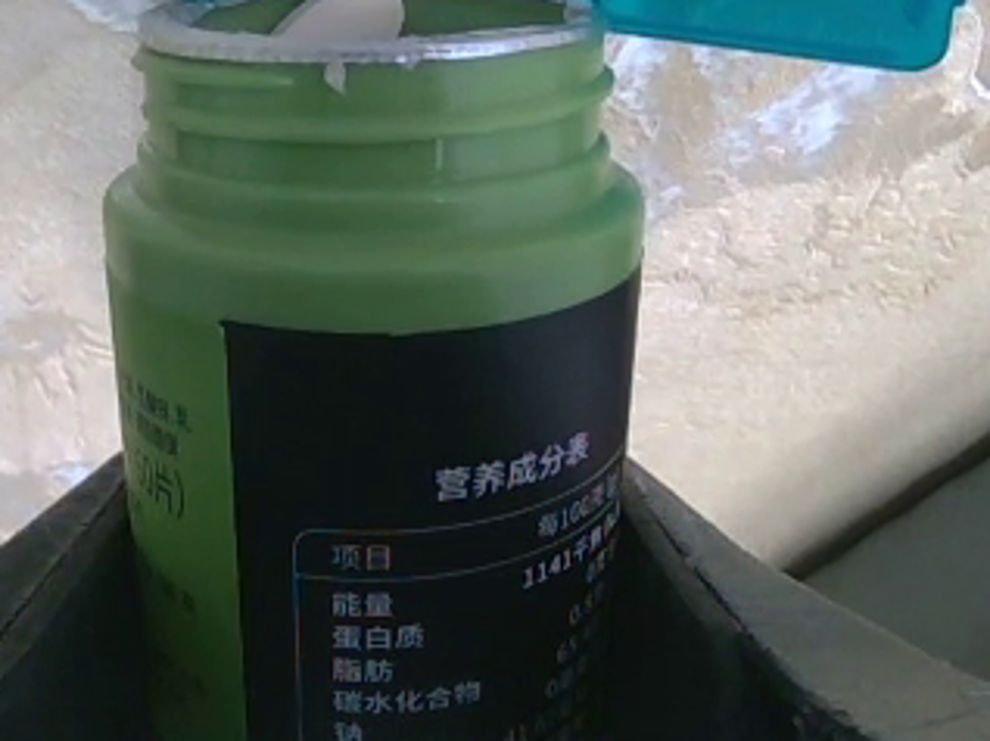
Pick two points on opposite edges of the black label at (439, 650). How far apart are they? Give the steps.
True span ≈ 3.4 cm
Edge pixels: (246, 661), (604, 641)
Span in pixels = √((604 − 246)² + (661 − 641)²) = 359 px
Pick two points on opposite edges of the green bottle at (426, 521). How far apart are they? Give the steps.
True span ≈ 4.4 cm
Edge pixels: (132, 521), (614, 521)
Span in pixels = 614 − 132 = 482 px
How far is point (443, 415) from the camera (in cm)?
9.6
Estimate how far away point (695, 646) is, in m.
0.10
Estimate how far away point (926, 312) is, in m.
0.22
